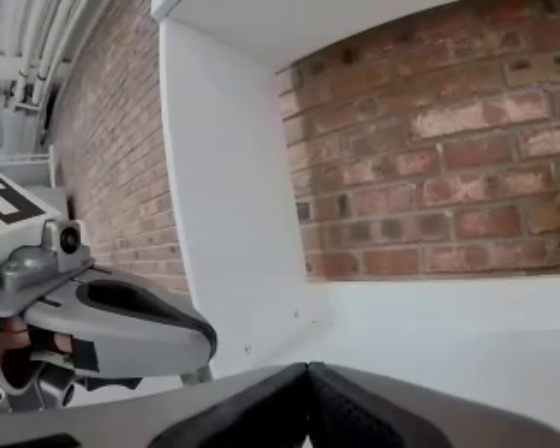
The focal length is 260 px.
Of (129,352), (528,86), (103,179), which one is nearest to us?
(129,352)

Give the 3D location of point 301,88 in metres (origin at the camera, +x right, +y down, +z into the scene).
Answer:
(0.042, -0.296, 0.533)

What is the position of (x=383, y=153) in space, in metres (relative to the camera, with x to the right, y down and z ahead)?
(0.189, -0.131, 0.447)

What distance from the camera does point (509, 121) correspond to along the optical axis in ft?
1.016

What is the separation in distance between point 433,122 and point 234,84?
1.109 feet

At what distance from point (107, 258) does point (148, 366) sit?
1.645m

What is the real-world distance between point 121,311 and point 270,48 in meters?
0.461

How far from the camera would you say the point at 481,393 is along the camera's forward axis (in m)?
0.197

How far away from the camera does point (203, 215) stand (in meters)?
0.329

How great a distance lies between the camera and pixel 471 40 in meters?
0.322

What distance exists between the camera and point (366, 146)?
465mm

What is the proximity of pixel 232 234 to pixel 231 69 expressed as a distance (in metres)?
0.264

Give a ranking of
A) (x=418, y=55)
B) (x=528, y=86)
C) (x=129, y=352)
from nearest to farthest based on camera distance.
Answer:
(x=129, y=352) < (x=528, y=86) < (x=418, y=55)

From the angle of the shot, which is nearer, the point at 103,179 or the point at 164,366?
the point at 164,366

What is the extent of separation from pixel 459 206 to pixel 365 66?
317 millimetres

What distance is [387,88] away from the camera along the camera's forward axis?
0.425 metres

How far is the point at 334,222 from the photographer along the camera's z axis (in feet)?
1.728

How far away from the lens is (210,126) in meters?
0.350

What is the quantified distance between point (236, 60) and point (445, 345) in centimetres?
55.3

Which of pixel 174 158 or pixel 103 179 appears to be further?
pixel 103 179

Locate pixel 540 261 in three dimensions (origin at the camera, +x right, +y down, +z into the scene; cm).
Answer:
(41.7, 5.7, 29.8)

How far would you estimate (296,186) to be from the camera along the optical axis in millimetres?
572
